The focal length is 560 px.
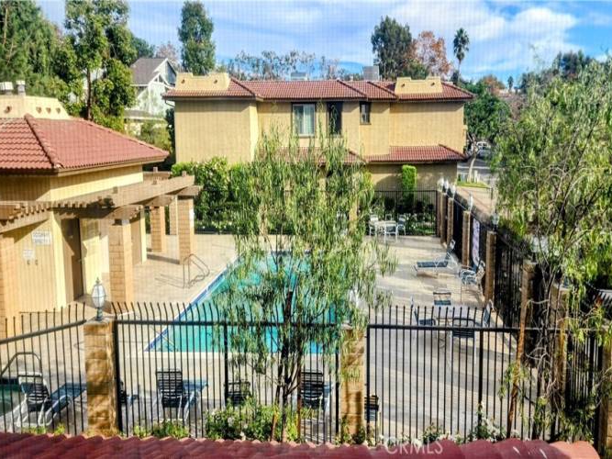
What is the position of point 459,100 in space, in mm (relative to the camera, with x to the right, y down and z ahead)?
(8097, -6815, 29421)

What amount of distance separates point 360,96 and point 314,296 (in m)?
22.7

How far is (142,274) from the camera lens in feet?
61.3

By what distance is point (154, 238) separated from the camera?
22013mm

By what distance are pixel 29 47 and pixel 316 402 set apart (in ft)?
36.3

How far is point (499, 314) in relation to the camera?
13.0 m

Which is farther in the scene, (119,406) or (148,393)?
(148,393)

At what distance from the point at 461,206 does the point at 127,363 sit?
12314mm

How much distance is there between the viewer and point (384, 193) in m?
28.6

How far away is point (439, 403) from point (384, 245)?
3.60 m

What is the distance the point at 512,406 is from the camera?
672cm

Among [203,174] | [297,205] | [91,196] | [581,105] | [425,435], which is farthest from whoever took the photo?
[203,174]

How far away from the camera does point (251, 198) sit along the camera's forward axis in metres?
6.54

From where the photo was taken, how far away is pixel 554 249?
5802 millimetres

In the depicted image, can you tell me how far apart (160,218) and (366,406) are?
15.6 meters

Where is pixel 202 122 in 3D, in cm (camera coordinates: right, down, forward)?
(-511, -529, 2805)

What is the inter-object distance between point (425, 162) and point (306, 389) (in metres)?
21.9

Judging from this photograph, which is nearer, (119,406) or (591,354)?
(591,354)

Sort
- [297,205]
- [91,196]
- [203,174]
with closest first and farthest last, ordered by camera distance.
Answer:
[297,205] → [91,196] → [203,174]

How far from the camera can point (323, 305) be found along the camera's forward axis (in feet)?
21.3

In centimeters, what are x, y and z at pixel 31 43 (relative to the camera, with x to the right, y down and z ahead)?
(-651, -442, 1365)

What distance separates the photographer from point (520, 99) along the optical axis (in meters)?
7.15

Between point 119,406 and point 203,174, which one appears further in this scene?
point 203,174
